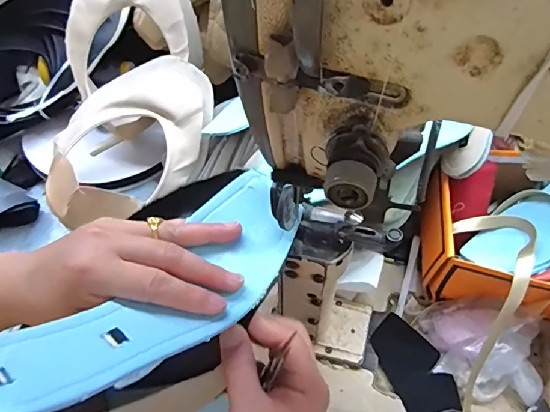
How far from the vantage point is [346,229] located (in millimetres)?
305

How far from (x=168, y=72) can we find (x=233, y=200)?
265mm

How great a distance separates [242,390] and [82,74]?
1.435 ft

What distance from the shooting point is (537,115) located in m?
0.15

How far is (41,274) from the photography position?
265 mm

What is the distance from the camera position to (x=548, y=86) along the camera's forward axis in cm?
14.5

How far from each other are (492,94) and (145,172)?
47.2cm

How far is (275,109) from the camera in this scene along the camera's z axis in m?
0.18

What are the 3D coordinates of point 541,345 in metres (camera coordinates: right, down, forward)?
(0.277, 0.145, 0.443)

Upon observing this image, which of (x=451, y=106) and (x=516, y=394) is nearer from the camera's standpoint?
(x=451, y=106)

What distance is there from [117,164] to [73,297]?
34.1 centimetres

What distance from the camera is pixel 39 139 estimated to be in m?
0.60

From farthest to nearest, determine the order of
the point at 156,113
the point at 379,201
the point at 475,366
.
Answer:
the point at 156,113
the point at 475,366
the point at 379,201

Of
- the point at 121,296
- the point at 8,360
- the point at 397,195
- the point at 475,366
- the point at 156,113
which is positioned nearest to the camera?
the point at 8,360

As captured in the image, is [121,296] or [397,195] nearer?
[121,296]

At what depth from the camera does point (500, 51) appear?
0.469 feet

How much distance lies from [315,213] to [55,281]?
0.580 ft

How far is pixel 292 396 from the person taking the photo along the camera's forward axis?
0.881 feet

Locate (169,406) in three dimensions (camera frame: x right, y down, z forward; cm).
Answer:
(-7.2, 13.9, 30.7)

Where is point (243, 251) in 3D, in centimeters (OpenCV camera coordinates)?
(-2.1, 3.2, 31.0)

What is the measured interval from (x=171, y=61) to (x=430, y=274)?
0.38 meters

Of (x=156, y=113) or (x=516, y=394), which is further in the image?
(x=156, y=113)

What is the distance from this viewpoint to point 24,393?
0.18m
